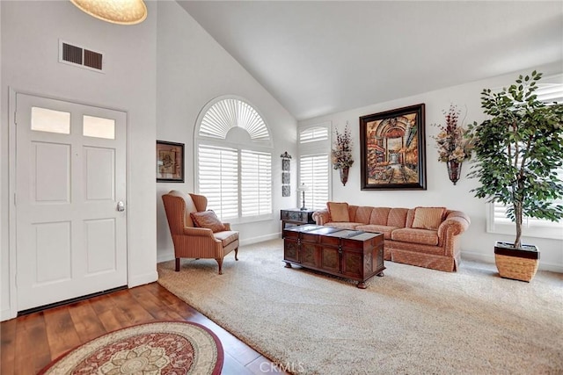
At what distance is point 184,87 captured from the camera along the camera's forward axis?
467cm

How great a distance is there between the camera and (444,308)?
8.73 feet

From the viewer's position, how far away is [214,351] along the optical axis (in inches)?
79.7

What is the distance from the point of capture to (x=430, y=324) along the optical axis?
235cm

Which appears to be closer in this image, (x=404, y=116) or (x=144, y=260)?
(x=144, y=260)

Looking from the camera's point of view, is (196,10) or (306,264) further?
(196,10)

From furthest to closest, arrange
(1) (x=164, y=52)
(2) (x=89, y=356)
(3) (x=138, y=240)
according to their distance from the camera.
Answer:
1. (1) (x=164, y=52)
2. (3) (x=138, y=240)
3. (2) (x=89, y=356)

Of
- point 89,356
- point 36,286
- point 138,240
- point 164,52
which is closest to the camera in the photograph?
point 89,356

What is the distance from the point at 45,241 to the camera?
2.74 metres

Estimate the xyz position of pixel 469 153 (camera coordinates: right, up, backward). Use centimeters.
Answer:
(304, 56, -432)

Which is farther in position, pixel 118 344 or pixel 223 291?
pixel 223 291

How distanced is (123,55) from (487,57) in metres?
4.96

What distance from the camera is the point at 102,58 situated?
3.09 meters

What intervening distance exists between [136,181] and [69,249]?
3.30 feet

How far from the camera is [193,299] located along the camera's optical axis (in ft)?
9.54

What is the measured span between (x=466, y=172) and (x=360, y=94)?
94.4 inches

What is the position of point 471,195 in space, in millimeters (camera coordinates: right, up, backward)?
(3140, -131, -4402)

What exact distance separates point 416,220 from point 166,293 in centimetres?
396

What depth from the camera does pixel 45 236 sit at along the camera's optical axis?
2.74 metres

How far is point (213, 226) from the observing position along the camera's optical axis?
4.16 m

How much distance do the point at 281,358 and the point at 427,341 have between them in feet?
3.82

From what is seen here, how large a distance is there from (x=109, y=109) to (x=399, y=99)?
4.85 meters

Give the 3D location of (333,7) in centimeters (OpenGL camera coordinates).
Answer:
(74, 255, -377)
